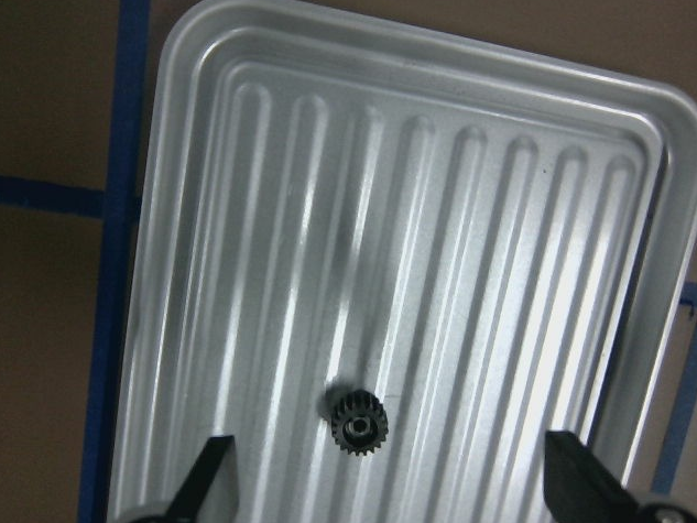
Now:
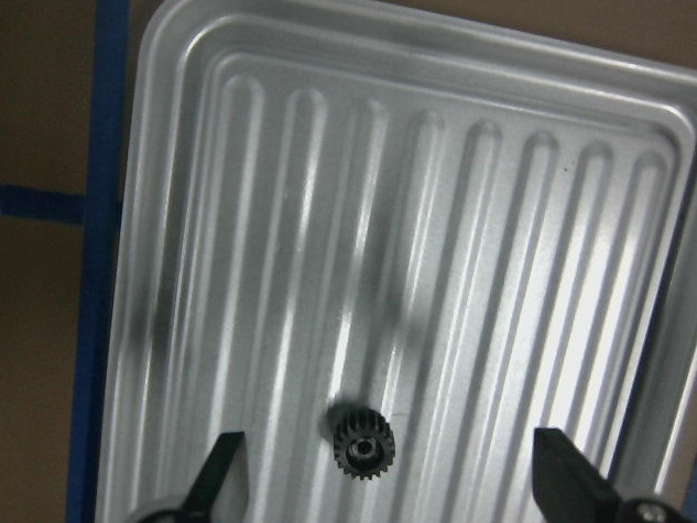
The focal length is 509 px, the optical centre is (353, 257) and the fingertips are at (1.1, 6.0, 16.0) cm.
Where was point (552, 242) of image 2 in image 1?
[532, 238]
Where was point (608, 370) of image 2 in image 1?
[583, 357]
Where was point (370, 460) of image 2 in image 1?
[365, 437]
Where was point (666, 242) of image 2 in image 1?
[636, 239]
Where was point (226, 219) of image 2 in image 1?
[235, 213]
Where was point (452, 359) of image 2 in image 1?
[440, 345]
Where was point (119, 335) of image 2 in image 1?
[135, 320]
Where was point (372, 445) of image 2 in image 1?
[366, 423]
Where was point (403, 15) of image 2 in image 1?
[398, 30]
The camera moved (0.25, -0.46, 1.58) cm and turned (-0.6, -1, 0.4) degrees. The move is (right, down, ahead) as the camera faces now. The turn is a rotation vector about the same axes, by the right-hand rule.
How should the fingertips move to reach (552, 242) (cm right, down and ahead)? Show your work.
Match in image 1: (532, 238)
Lens distortion: small
Corrected for the turn = (532, 238) rotated by (0.6, 1, -0.4) degrees = (542, 231)
Shift in y = 231 - 242 = -11 px
Pixels from centre = 231 - 257 = -26 px
Depth = (focal length · move down - pixels from centre · move ahead) / shift = (509 · (-0.46) - (-26) · 1.58) / (-11) = (-234.14 - (-41.08)) / (-11) = -193.06 / (-11) = 17.6 cm
Right of the camera = (x - centre x) · depth / focal length = (552 - 353) · 17.6 / 509 = 6.9 cm
Down from the camera = (y - centre y) · depth / focal length = (242 - 257) · 17.6 / 509 = -0.5 cm
Offset = (right, down, depth) - fingertips = (6.9, -0.5, 17.6) - (1.1, 6.0, 16.0) = (5.8, -6.5, 1.6) cm
Would the fingertips close on that exact spot? no
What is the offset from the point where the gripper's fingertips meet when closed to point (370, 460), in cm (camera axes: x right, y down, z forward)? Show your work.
Match in image 1: (365, 437)
Lens distortion: small
Corrected for the turn = (365, 437) rotated by (0.6, 1, -0.4) degrees = (375, 431)
Shift in y = 431 - 460 = -29 px
Pixels from centre = 431 - 257 = 174 px
Depth = (focal length · move down - pixels from centre · move ahead) / shift = (509 · (-0.46) - 174 · 1.58) / (-29) = (-234.14 - 274.92) / (-29) = -509.06 / (-29) = 17.6 cm
Right of the camera = (x - centre x) · depth / focal length = (370 - 353) · 17.6 / 509 = 0.6 cm
Down from the camera = (y - centre y) · depth / focal length = (460 - 257) · 17.6 / 509 = 7.0 cm
Offset = (right, down, depth) - fingertips = (0.6, 7.0, 17.6) - (1.1, 6.0, 16.0) = (-0.5, 1.0, 1.6) cm
Would the fingertips close on that exact spot? no
